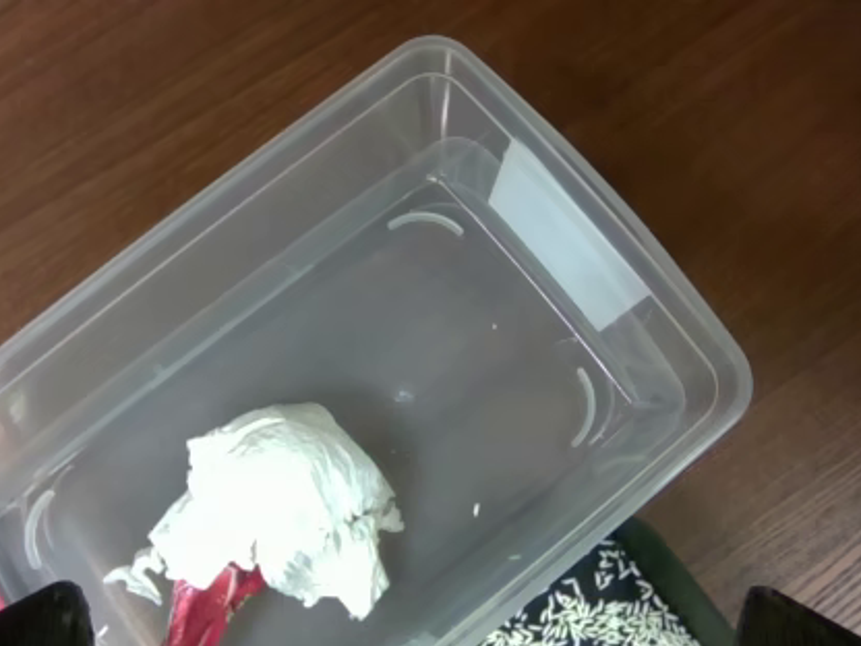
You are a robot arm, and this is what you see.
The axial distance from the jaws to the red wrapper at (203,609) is 16 centimeters.
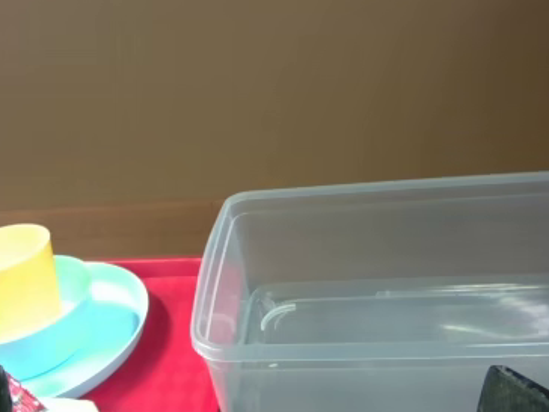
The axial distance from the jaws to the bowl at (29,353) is 19 centimeters.
